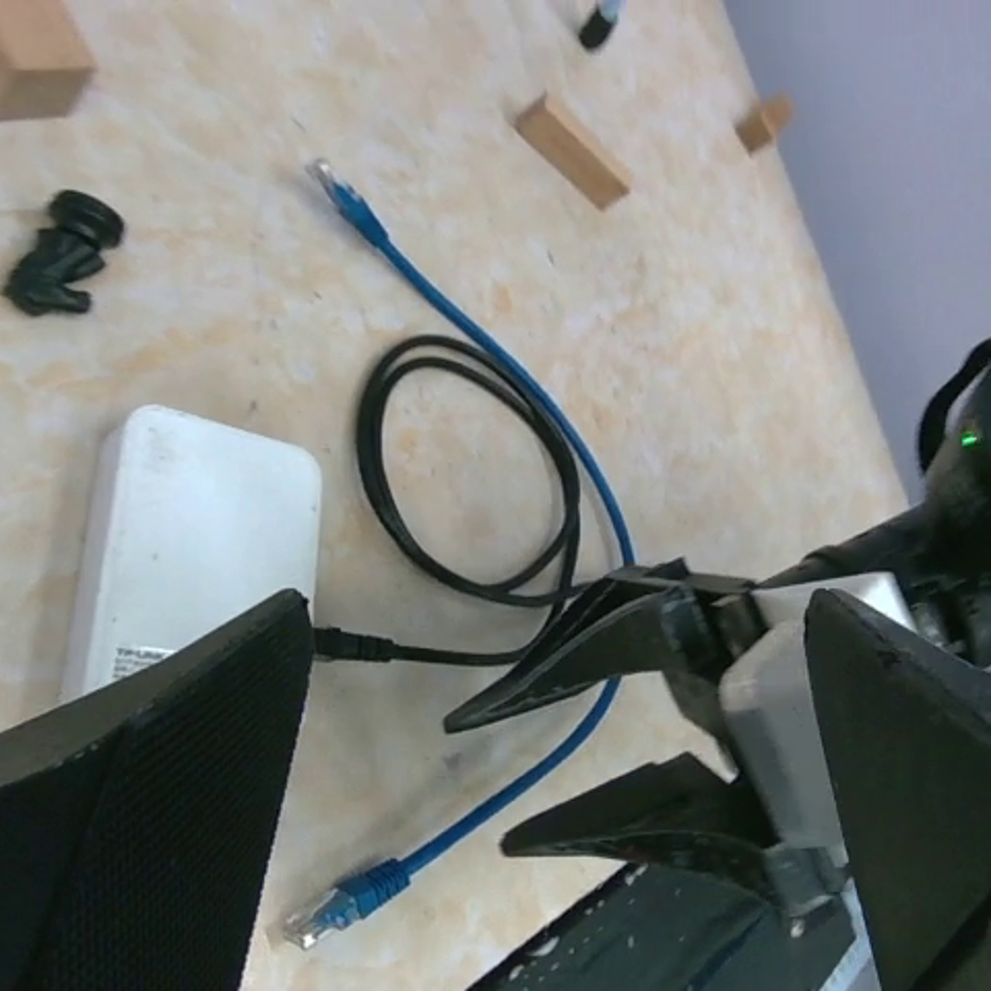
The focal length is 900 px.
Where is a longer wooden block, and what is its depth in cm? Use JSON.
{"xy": [548, 124], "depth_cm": 50.7}
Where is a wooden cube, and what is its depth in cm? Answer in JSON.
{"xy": [13, 42], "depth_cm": 27.7}
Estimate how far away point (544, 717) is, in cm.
39.6
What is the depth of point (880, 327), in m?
0.817
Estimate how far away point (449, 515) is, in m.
0.389
